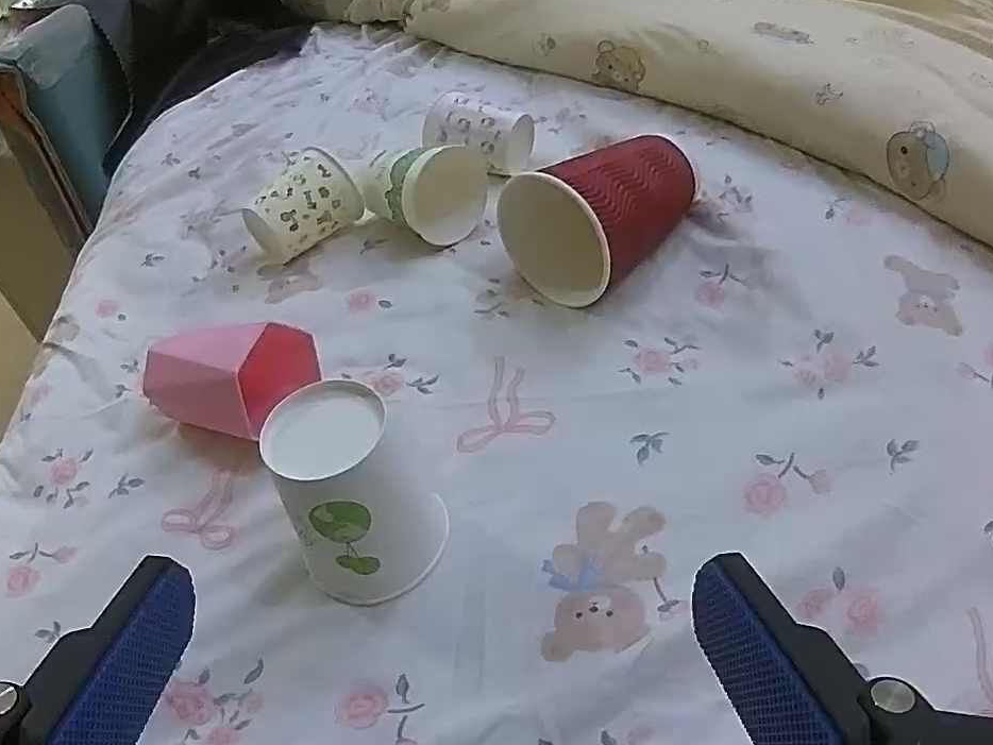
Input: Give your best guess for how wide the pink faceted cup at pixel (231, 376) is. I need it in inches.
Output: 2.4 inches
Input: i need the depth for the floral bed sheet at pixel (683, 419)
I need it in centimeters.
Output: 31.5 centimeters
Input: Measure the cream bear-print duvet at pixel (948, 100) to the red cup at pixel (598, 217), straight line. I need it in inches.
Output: 12.0 inches
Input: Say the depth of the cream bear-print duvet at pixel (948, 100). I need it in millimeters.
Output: 335 millimeters
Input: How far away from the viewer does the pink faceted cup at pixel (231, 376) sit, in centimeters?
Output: 31.3 centimeters
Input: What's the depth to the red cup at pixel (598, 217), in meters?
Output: 0.342 meters
